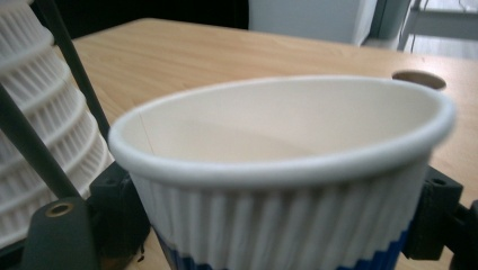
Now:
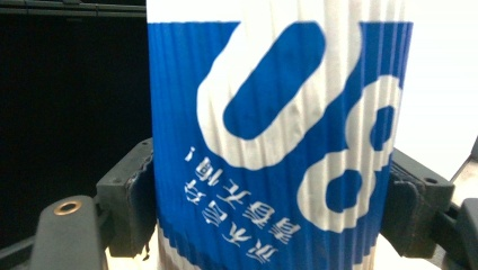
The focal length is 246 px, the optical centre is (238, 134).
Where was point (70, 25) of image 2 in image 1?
out of view
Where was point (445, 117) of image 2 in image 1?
out of view
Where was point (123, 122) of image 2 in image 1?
out of view
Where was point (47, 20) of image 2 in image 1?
out of view
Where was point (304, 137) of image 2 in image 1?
out of view
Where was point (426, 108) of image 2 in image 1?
out of view
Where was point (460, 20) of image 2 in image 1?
out of view
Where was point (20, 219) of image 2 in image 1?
out of view
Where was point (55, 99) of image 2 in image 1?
out of view
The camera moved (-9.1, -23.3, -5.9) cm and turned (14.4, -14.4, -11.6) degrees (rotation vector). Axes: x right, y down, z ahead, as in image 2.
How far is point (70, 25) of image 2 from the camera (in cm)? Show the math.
Same point in image 1: out of view, so can't triangulate
Depth ≈ 80.0 cm
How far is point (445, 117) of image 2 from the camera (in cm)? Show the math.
Same point in image 1: out of view, so can't triangulate
Depth ≈ 134.2 cm
